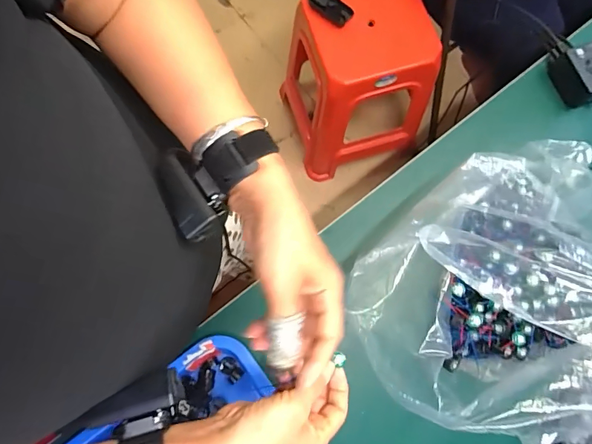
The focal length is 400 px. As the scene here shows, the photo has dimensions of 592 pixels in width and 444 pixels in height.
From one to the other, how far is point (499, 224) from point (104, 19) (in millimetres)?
478

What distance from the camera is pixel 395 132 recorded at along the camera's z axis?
1210mm

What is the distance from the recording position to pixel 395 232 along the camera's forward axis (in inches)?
17.71

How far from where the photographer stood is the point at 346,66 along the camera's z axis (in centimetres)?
93.4

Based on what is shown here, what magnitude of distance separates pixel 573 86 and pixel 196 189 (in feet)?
1.96

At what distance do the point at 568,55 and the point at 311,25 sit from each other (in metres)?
0.59

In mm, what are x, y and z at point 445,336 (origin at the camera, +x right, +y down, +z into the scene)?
(177, 135, 464)

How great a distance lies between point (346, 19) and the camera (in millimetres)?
964

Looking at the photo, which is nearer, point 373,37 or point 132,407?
point 132,407

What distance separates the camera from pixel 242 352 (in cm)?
50.0

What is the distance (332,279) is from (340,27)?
848 millimetres

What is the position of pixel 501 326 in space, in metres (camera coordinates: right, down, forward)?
(0.243, 0.124, 0.465)

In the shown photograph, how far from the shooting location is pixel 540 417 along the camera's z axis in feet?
1.23

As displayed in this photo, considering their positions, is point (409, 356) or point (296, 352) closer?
point (296, 352)

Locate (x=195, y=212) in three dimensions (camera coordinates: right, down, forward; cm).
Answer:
(-7.9, -0.8, 31.0)

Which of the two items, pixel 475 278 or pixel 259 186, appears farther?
pixel 475 278

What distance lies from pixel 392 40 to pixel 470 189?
59.2 cm

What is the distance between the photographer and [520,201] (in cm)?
51.2

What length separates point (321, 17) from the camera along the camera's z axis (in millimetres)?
969

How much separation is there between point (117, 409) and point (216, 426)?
79 mm

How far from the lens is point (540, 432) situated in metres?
0.37

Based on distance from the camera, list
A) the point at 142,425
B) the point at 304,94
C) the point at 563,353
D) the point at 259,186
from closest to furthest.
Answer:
the point at 259,186 < the point at 142,425 < the point at 563,353 < the point at 304,94

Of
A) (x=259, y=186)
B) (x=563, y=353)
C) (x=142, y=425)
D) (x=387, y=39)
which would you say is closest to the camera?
(x=259, y=186)
